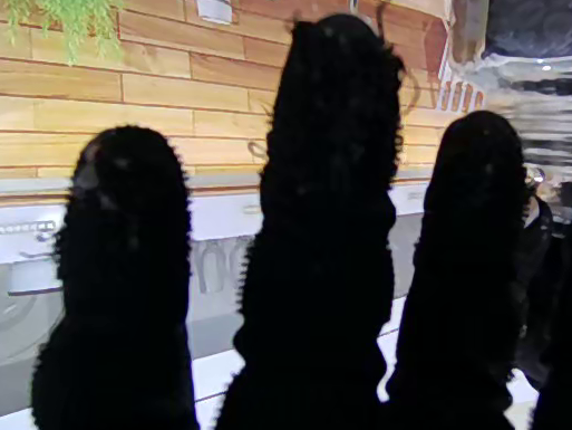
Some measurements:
**From the camera's point of view, is pixel 26,290 more than 34 centimetres away?**
Yes.

**the camera and pixel 61,403 less than 5 centimetres apart?**
No.

**Say the depth of pixel 161,91. Measure in cm.**
61.4 centimetres.

**What depth would a depth sensor at the camera report for pixel 195,10 (cm)?**
63.6 centimetres.

**Which one is closer to the lens, pixel 46,118 or pixel 114,172, in this image?**
Pixel 114,172.

**Pixel 259,102 is how far from the camera (cm)?**
69.7 centimetres.

**Distance from pixel 26,290 to pixel 46,118 (cm)?**
14.3 centimetres.

